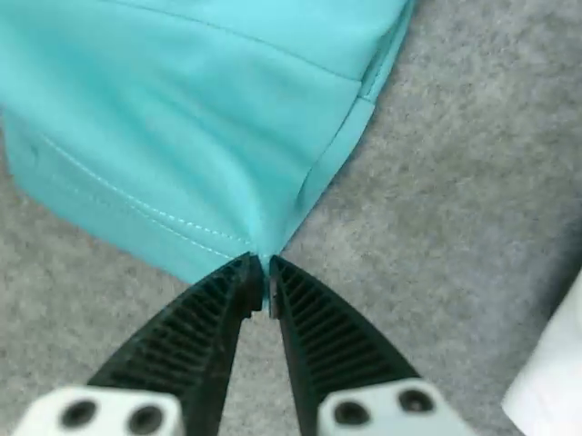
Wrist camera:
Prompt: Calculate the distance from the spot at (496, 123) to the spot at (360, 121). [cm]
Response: ~4.9 cm

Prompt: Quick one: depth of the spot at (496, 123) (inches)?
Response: ~5.8 in

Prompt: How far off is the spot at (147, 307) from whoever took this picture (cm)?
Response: ~18.8 cm

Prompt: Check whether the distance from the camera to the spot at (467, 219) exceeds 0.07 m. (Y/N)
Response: Y

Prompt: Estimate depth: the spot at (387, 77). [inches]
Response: ~5.6 in

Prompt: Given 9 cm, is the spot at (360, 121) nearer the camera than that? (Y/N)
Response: N

